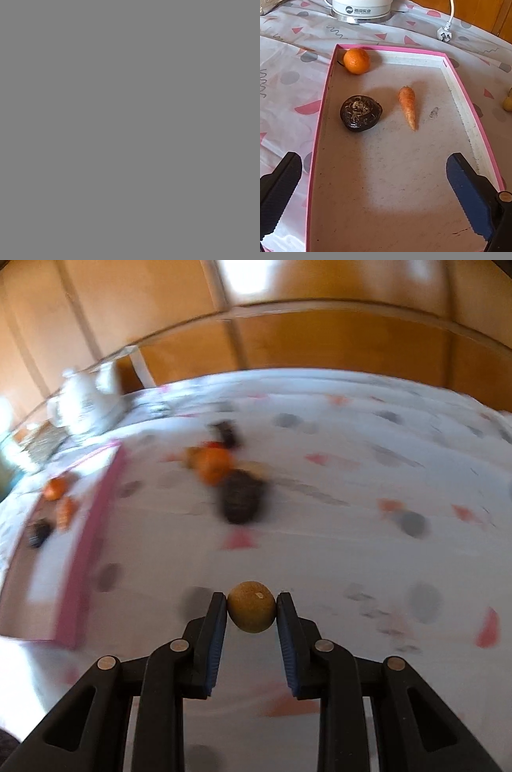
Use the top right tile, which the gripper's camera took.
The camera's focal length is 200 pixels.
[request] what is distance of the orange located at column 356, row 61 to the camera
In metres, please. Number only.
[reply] 0.280
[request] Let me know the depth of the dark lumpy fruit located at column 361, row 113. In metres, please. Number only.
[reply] 0.219
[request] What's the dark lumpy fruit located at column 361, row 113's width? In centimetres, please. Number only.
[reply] 4.4
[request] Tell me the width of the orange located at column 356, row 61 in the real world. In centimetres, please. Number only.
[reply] 4.3
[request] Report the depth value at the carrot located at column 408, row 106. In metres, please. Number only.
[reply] 0.247
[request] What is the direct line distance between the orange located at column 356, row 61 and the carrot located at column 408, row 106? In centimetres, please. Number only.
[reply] 9.8
